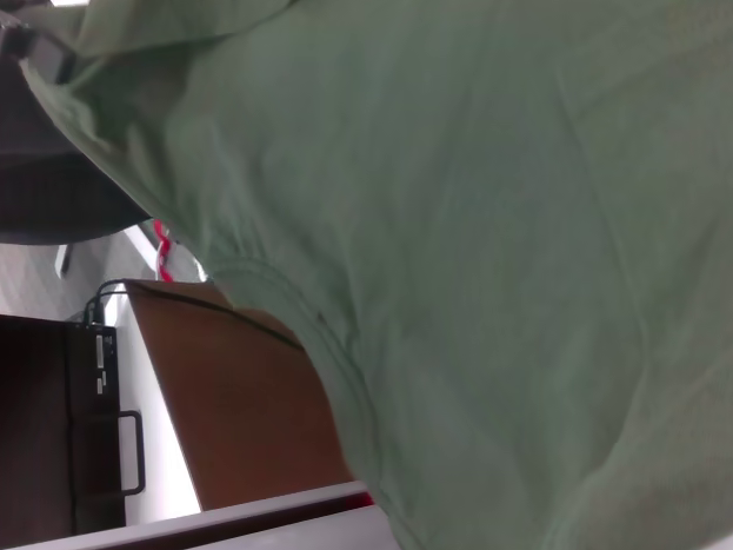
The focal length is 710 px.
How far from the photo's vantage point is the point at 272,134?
0.363 meters

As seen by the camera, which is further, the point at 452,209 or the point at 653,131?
the point at 452,209

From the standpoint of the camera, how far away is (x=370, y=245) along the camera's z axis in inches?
12.20

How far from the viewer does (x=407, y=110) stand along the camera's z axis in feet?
0.959

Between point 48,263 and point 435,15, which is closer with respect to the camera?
point 435,15

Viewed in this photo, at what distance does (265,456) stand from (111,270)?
1.551 meters

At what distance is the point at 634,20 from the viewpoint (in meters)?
0.222

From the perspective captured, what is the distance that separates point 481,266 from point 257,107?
168mm

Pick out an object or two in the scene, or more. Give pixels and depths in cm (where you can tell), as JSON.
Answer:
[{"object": "cloth", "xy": [482, 226], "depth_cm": 26.5}, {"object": "brown cabinet", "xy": [241, 390], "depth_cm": 73.7}, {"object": "handle", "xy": [140, 452]}]

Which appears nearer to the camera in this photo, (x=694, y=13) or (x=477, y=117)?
(x=694, y=13)

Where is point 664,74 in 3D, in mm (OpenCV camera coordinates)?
(89, -60, 214)

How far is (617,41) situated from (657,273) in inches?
2.93

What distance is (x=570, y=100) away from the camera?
0.239 metres

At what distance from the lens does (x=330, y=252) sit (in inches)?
13.02

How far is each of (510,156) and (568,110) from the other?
2.7 cm

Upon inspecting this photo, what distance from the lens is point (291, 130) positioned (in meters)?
0.353

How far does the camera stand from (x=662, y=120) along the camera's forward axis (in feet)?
0.704

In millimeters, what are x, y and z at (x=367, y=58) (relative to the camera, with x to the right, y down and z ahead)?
(1, -94, 310)
